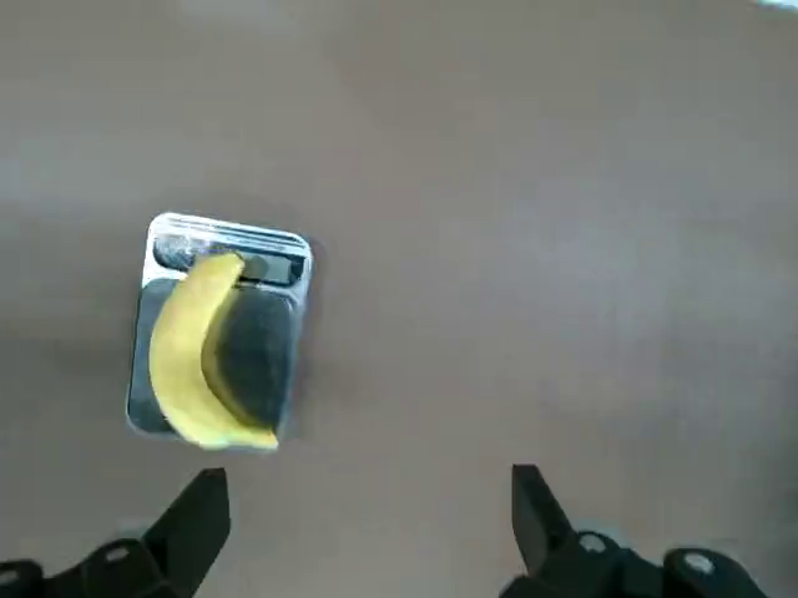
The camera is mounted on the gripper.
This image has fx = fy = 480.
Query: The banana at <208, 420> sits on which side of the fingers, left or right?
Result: To line up with the banana at <208, 420>, the gripper must shift left.
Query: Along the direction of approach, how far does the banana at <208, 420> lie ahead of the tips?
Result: Projected onto the approach axis, the distance from the fingertips to the banana at <208, 420> comes to 0.239 meters.
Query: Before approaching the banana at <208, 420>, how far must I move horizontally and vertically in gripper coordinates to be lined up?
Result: The alignment correction needed for the banana at <208, 420> in the gripper's own frame is 0.153 meters to the left and 0.074 meters down.
